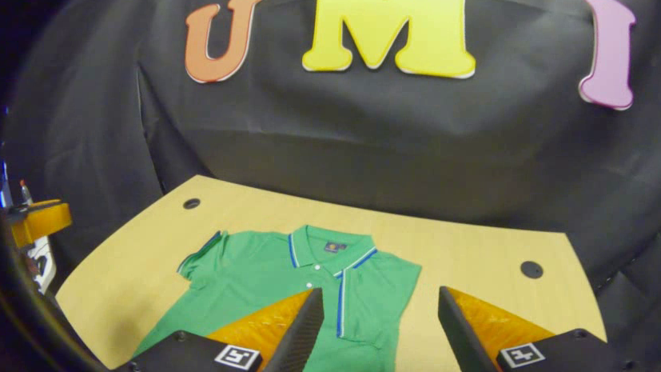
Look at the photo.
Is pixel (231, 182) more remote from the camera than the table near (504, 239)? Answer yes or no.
yes
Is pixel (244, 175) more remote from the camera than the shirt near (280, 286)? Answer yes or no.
yes
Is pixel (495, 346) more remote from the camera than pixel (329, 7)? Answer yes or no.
no
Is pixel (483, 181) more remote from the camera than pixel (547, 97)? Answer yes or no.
yes
